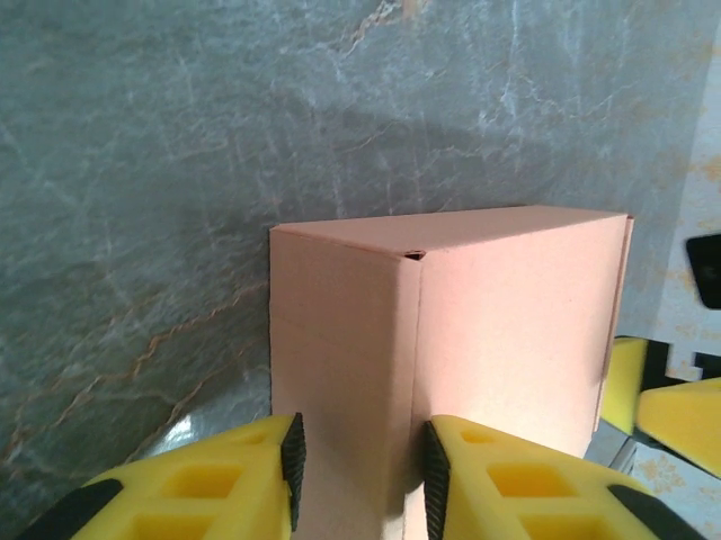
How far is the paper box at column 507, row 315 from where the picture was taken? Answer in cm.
10.8 cm
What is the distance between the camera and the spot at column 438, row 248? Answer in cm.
8.2 cm
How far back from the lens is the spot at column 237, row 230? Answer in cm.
9.7 cm
